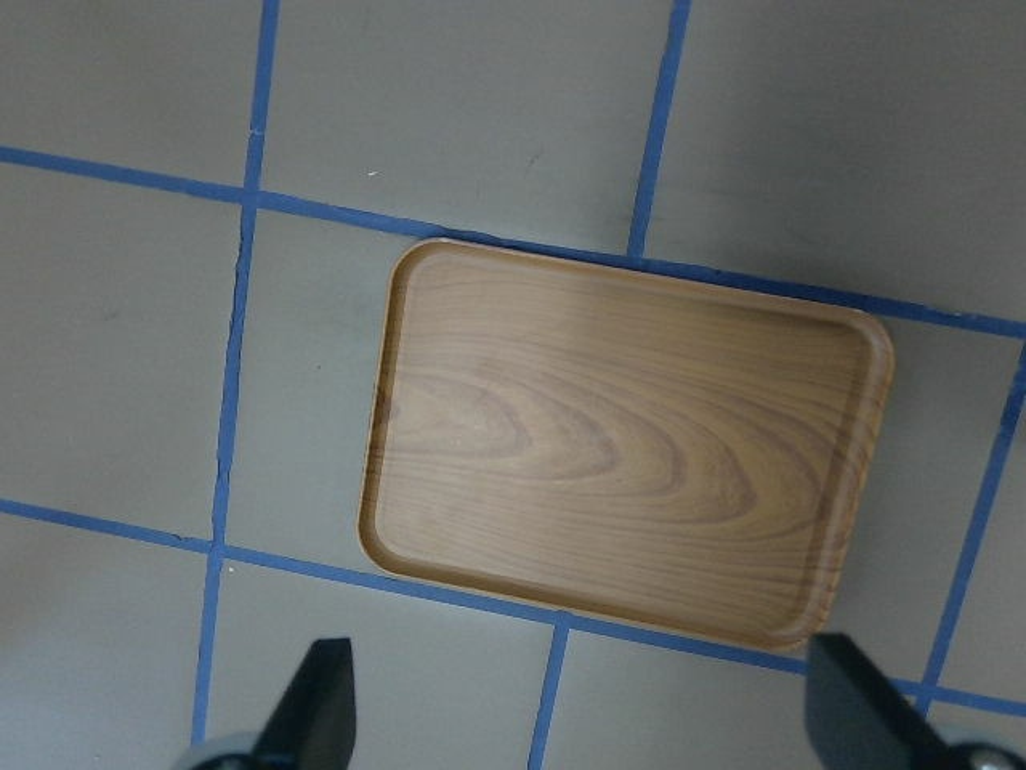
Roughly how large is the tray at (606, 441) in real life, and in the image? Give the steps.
Physical size: about 30.8 cm
Opposite edges: (376, 402), (859, 488)
Size in the image = sqrt((859 - 376)^2 + (488 - 402)^2) = 491 px
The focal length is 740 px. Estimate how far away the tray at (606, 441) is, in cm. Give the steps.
Distance = focal length * physical size / size in the image = 740 * 30.8 / 491 = 46.4 cm
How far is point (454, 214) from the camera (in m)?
0.46
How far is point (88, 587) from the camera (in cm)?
52.4
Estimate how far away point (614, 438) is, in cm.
47.0
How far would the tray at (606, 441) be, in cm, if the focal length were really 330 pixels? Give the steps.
Distance = focal length * physical size / size in the image = 330 * 30.8 / 491 = 20.7 cm
